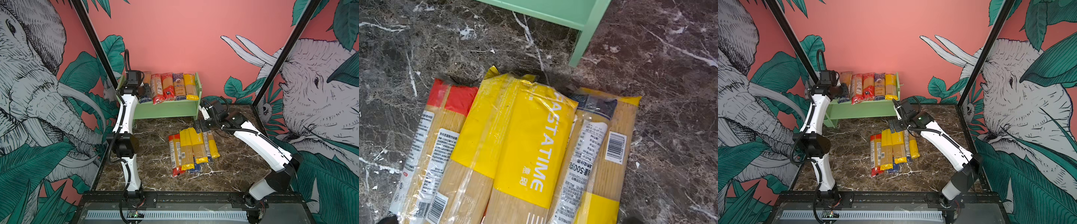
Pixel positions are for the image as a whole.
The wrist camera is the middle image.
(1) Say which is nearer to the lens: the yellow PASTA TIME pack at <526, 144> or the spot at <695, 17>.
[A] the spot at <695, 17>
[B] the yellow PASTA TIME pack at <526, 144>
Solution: B
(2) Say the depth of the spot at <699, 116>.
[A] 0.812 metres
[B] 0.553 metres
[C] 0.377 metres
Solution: C
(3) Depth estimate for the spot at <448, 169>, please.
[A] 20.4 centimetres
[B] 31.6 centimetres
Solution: B
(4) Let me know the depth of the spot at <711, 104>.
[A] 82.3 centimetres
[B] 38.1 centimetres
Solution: B
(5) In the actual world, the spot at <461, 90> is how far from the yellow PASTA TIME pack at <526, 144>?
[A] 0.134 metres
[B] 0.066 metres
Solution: A
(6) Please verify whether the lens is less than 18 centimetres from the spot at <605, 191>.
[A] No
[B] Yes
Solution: A
